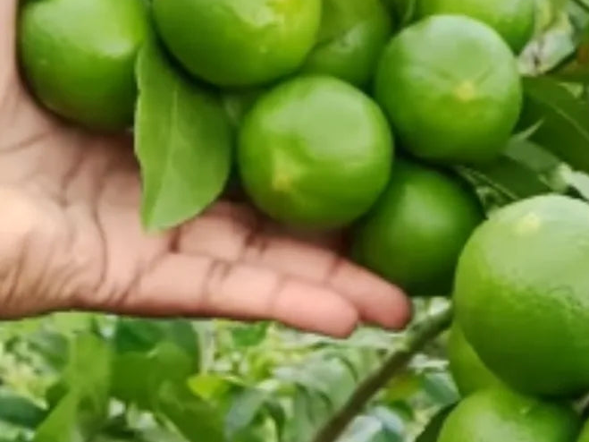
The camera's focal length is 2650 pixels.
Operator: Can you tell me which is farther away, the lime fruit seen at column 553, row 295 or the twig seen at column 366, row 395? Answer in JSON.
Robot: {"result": "twig"}
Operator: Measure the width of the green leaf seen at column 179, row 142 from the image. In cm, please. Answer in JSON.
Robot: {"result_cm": 3.0}
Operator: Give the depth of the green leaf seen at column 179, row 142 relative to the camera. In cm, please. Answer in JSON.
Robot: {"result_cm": 81.5}
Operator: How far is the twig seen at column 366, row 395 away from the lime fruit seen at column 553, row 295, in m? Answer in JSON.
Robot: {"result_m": 0.264}
